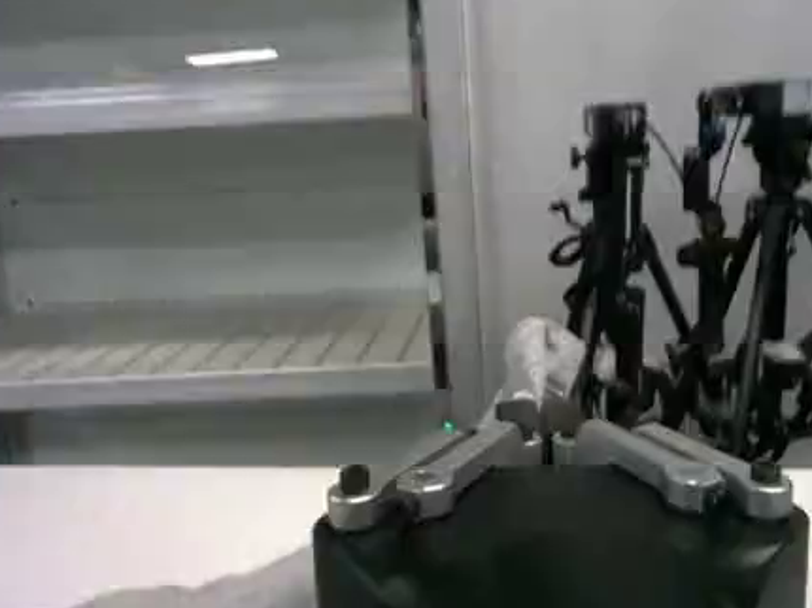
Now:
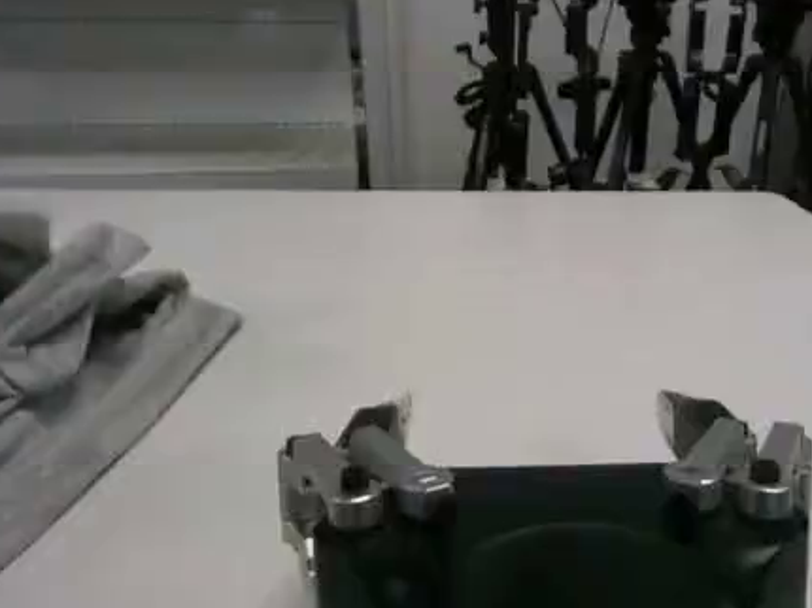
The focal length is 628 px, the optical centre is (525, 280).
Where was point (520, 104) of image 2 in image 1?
[633, 279]
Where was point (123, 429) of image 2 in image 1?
out of view
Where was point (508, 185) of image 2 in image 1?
[620, 372]
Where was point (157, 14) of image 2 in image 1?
[230, 184]
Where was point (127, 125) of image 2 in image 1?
[195, 300]
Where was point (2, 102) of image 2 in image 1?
[77, 282]
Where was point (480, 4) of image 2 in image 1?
[578, 158]
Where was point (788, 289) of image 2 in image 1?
out of view
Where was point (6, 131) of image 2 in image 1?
[75, 313]
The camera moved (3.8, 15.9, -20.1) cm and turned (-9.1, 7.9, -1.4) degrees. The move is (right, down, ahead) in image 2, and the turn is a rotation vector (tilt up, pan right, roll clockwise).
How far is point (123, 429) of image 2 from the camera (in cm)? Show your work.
Match in image 1: out of view, so can't triangulate
Depth ≈ 28.4 cm
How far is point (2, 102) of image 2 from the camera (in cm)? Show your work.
Match in image 1: (77, 282)
Lens distortion: small
Corrected for the turn = (77, 282) rotated by (9.1, -7.9, 1.4) degrees = (-76, 162)
Shift in x = -76 - 2 = -78 px
Pixels from centre = -76 - 525 = -601 px
Depth = (focal length · move right - pixels from centre · move ahead) / shift = (628 · 3.8 - (-601) · (-20.1)) / (-78) = (2386.4 - 12080.1) / (-78) = -9693.7 / (-78) = 124.3 cm
